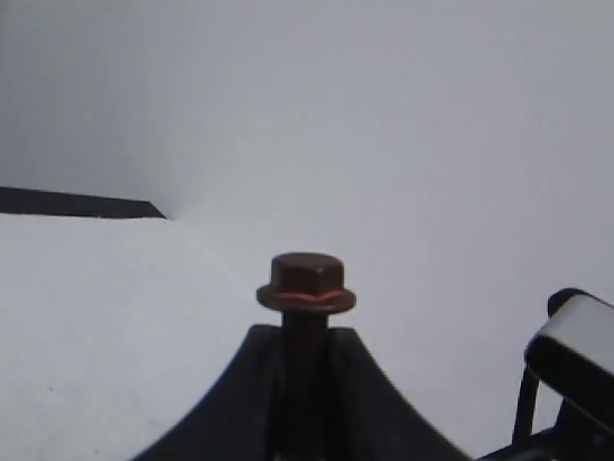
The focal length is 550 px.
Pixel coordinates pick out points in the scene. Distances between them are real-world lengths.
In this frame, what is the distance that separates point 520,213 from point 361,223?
0.642 ft

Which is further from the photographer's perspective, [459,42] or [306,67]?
[306,67]

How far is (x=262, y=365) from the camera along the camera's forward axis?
9.8 centimetres

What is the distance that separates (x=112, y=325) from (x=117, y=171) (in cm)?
43.3

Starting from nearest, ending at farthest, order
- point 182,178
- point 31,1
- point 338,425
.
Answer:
point 338,425 → point 182,178 → point 31,1

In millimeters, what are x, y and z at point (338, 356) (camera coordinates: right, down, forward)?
(6, 23, 102)

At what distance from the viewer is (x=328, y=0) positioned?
0.743 m

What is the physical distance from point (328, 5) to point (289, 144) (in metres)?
0.192

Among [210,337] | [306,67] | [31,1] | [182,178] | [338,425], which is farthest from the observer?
[31,1]

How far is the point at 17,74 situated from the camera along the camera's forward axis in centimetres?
98.8

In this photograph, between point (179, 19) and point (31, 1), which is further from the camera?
point (31, 1)

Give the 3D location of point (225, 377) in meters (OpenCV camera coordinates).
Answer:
(-0.014, 0.025, 0.093)

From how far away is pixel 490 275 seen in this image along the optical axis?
0.673 m

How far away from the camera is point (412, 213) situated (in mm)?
711

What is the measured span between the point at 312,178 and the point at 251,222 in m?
0.116

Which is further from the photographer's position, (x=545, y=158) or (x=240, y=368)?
(x=545, y=158)

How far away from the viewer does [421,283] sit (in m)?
0.710

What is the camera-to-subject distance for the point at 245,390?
88 mm

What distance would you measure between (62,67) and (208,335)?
0.596 meters

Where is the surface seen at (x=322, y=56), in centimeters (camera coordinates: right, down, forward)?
(2.0, -23.7, 75.3)

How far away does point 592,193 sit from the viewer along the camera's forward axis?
62.3cm

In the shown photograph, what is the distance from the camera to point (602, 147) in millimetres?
616
